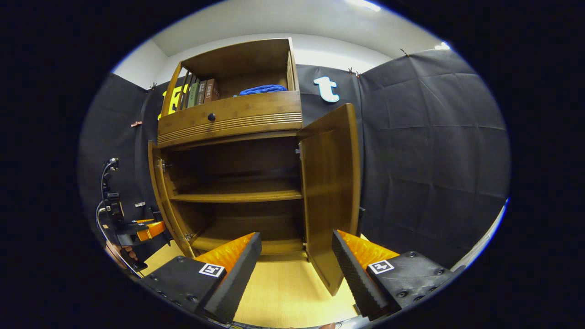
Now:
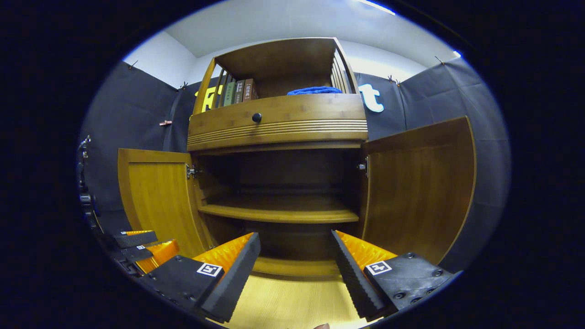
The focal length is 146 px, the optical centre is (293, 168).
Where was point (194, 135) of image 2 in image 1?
[163, 134]
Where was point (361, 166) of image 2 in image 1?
[296, 151]
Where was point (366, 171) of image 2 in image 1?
[300, 155]
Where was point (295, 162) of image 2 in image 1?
[251, 152]
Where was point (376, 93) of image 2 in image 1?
[333, 85]
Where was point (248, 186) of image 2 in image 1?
[212, 177]
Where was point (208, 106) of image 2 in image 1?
[175, 105]
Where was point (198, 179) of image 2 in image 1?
[168, 172]
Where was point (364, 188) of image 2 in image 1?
[300, 169]
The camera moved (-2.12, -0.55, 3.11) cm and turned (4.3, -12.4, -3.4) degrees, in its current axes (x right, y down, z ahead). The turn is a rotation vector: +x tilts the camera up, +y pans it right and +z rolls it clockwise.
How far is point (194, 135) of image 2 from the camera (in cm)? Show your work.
Match in image 1: (163, 134)
Lens distortion: too large to triangulate
Depth by eye ≈ 13.0 cm
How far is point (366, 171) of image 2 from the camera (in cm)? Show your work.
Match in image 1: (300, 155)
Lens distortion: too large to triangulate
Depth by eye ≈ 10.7 cm
